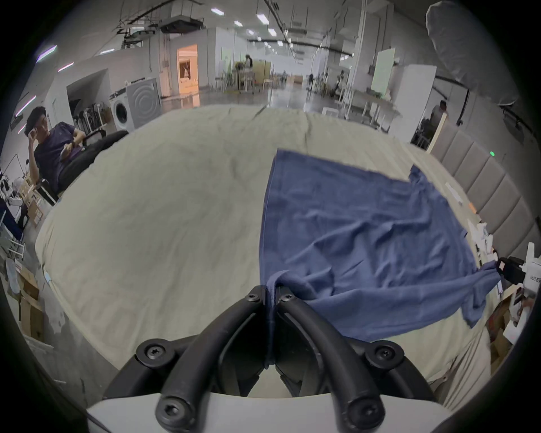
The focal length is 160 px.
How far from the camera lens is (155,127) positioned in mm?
576

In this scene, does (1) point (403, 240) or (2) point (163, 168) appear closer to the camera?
(1) point (403, 240)

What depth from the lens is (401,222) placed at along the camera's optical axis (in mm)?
258

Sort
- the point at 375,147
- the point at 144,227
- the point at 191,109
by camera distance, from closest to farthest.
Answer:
the point at 144,227 < the point at 375,147 < the point at 191,109

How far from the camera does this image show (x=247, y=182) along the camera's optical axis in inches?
11.91

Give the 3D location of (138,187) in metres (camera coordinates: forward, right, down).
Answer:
(0.279, -0.298, -0.066)

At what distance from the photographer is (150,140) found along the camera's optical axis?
46.1 cm

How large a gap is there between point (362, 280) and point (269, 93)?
18.687ft

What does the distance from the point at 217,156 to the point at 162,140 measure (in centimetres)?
29.1

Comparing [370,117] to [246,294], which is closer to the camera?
[246,294]

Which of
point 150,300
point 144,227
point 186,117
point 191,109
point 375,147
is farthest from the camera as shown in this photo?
point 191,109

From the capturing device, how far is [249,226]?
236mm

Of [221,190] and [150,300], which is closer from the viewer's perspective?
[150,300]

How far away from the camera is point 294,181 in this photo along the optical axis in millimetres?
313

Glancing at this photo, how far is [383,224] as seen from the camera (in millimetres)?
252

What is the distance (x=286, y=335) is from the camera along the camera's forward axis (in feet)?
0.236

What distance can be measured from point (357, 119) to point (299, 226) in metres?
4.282

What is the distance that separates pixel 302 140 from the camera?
46.8 cm

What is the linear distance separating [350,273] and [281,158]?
29.0 cm

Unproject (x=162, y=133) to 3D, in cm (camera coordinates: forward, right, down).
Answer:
(49.7, -43.8, -33.8)

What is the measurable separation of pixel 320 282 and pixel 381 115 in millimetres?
4400

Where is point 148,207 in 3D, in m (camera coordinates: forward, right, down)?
(0.246, -0.231, -0.019)

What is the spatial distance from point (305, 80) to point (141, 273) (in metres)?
7.504
